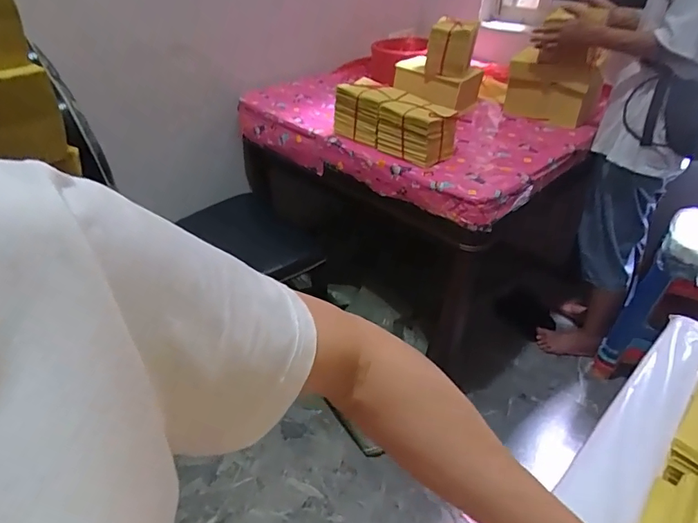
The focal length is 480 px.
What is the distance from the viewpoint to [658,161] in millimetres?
1260

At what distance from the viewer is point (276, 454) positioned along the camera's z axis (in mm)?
1477

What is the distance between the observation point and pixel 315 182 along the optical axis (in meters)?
1.54

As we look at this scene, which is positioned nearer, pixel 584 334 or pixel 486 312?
pixel 584 334

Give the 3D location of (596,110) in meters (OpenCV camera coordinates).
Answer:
(0.856, -0.525, 1.658)

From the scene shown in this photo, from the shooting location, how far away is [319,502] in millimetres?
1352

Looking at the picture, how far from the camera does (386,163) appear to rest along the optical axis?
49.79 inches

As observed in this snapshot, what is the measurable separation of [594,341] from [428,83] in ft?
3.56

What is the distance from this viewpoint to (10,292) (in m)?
0.14

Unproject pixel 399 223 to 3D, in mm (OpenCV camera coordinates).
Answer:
(143, -108, 1348)

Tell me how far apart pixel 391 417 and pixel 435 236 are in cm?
97.1

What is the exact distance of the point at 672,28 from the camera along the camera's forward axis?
3.567ft

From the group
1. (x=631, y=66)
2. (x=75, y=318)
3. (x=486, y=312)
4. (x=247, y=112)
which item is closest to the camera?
(x=75, y=318)

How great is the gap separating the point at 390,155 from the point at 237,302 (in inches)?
43.92

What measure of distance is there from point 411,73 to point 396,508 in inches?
52.78

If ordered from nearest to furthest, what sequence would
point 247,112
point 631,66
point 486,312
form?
point 631,66 < point 247,112 < point 486,312

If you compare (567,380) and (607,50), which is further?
(567,380)

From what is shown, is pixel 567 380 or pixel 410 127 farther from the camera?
pixel 567 380

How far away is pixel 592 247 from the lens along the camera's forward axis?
1.56 m

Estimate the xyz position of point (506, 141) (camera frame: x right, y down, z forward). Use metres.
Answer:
(0.458, -0.348, 1.390)

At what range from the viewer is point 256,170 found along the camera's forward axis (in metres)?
1.84

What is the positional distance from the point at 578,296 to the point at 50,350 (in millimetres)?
2114

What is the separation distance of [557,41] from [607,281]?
0.79 meters
